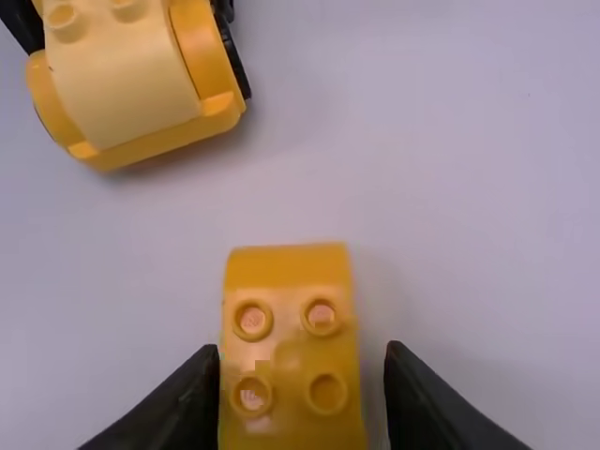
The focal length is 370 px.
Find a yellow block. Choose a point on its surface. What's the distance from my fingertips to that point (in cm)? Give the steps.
Where the fingertips would meet: pixel (303, 364), depth ≈ 9.5 cm
Yellow block: pixel (288, 365), depth ≈ 8.0 cm
Ahead = object depth - fingertip depth = 8.0 - 9.5 = -1.5 cm
Right of the fingertips ≈ -0.4 cm
Down from the fingertips ≈ -0.5 cm
Total distance = √(ahead² + right² + down²) = √((-1.5)² + (-0.4)² + (-0.5)²) = 1.6 cm
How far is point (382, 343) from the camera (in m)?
0.103
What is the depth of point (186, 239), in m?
0.118
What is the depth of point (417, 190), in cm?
11.9
